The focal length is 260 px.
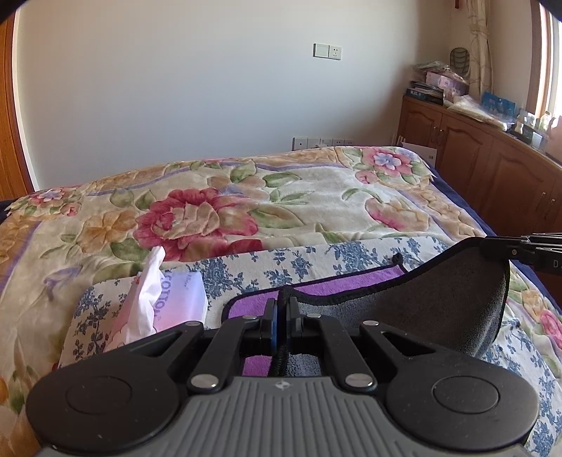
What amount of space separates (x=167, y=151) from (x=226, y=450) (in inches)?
61.96

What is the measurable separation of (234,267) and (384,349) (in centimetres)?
33.6

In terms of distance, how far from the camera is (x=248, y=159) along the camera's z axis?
72.9 centimetres

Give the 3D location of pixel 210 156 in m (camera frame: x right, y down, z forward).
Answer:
(-0.429, -0.512, 1.443)

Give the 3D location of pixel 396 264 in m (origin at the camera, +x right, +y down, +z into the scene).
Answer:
(0.186, 0.034, 0.404)

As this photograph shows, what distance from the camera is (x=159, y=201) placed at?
57.7 cm

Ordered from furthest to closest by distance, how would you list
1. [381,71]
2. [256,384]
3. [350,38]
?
[381,71] → [350,38] → [256,384]

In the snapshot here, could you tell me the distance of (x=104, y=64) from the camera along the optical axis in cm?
90.5

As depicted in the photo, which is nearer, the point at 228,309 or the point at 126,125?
the point at 228,309

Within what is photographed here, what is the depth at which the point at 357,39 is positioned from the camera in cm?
117.1

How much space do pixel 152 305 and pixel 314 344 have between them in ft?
0.696

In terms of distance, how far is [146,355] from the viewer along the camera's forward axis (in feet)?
0.232

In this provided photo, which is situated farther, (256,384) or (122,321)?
(122,321)

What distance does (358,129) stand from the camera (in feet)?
5.110

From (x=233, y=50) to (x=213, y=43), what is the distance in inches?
4.60

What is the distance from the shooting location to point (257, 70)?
3.943ft

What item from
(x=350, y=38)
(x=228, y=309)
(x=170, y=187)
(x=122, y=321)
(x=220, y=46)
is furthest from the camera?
(x=350, y=38)

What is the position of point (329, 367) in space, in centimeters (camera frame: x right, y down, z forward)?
(1.4, 3.7, 7.1)

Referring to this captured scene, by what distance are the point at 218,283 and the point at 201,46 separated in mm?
1326

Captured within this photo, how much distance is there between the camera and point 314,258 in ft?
1.349

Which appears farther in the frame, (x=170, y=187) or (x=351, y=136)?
(x=351, y=136)

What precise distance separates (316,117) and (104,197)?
1.278 meters

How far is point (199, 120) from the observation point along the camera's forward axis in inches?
51.01
